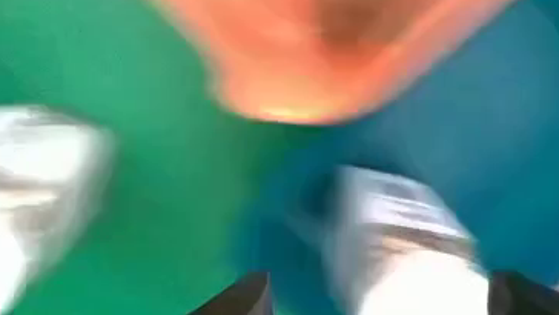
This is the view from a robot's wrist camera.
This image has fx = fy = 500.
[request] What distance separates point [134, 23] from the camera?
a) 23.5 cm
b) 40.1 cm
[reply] a
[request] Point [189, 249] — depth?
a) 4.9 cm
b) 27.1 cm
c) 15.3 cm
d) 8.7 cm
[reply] b
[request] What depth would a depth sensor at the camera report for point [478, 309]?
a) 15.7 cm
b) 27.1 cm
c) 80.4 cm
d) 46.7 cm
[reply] a
